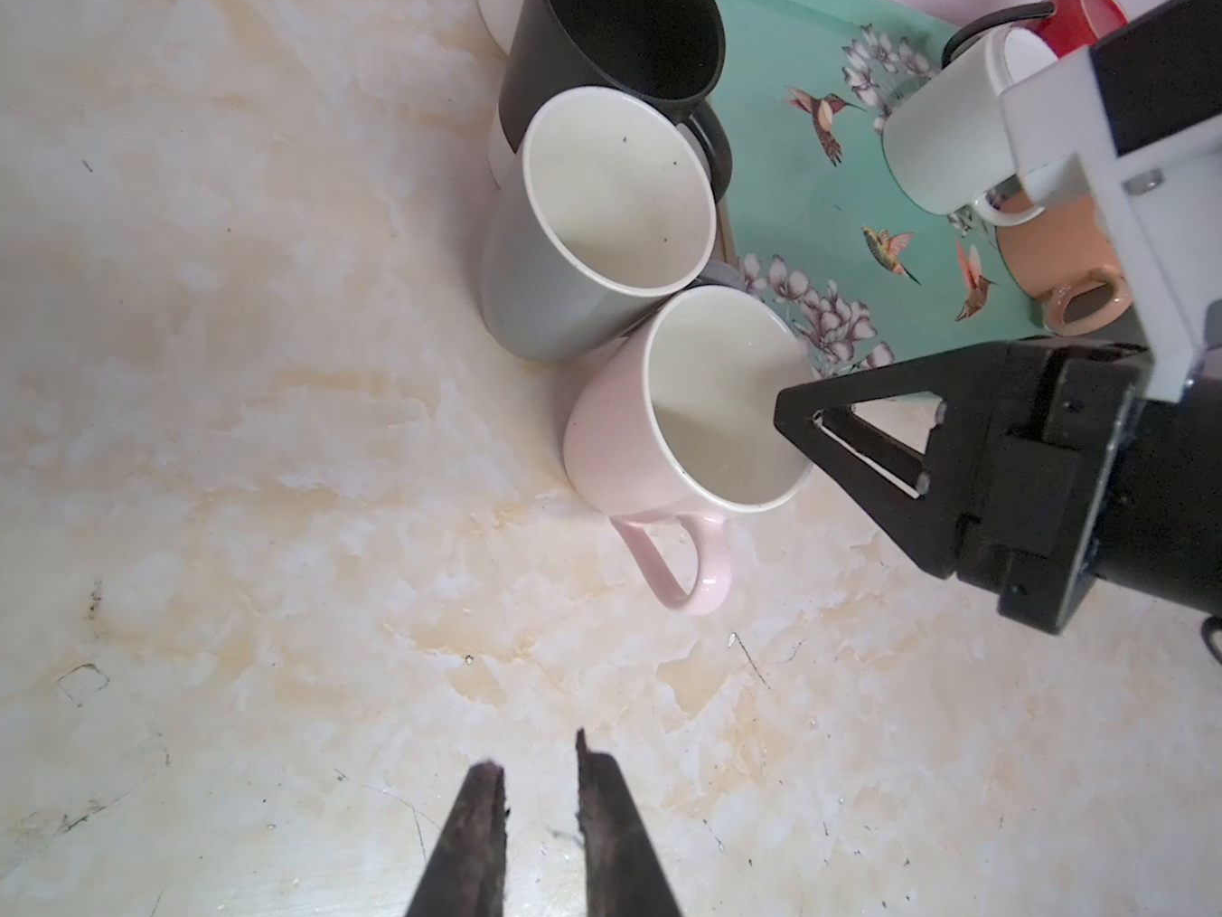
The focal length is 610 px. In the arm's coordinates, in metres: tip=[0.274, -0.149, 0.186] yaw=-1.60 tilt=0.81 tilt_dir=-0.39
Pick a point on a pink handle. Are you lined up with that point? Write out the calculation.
Pink handle: pixel (705, 526)
Spot straight below the gripper: (384, 701)
Error right in the picture ≈ 0.105 m
Error up in the picture ≈ 0.061 m
Picture right, in the arm's axes = (cos(yaw), sin(yaw)) = (cos(-1.60), sin(-1.60)) = (-0.029, -1.000)
Picture up, in the arm's axes = (-sin(yaw), cos(yaw)) = (1.000, -0.029)
Move = error right × picture right + error up × picture up = 0.105 × (-0.029, -1.000) + 0.061 × (1.000, -0.029) = (0.058, -0.107) m
Target = tip + move = (0.274, -0.149) + (0.058, -0.107) = (0.332, -0.256) m
Distance to move = √(0.058² + (-0.107)²) = 0.122 m
Lined up (within 0.02 m)? 0.122 ≥ 0.02, so no
